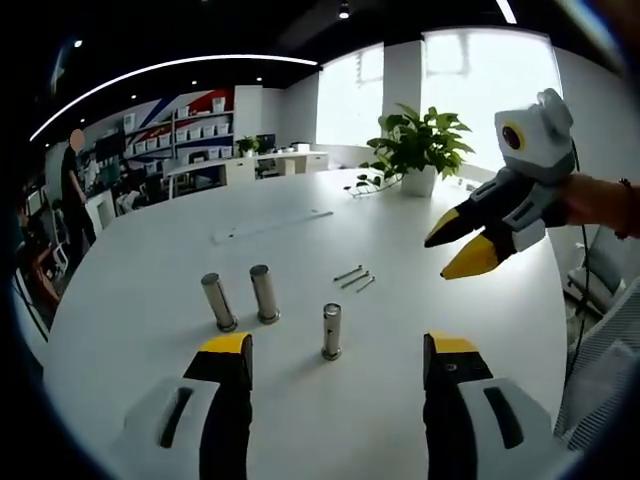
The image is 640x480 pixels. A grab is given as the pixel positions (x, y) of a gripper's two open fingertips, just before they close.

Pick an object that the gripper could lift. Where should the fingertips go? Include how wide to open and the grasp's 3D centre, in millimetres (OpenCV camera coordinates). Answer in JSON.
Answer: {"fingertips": [[311, 331], [352, 333]], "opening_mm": 35, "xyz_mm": [-1, 76, 168]}

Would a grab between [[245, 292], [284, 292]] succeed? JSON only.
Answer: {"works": true}

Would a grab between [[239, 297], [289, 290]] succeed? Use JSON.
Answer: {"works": true}

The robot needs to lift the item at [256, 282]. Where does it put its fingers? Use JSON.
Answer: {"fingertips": [[245, 297], [283, 290]]}

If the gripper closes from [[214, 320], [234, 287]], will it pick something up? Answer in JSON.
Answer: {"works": true}

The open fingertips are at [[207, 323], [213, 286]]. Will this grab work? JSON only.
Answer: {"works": true}

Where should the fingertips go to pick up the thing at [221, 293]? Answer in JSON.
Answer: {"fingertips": [[200, 308], [236, 295]]}

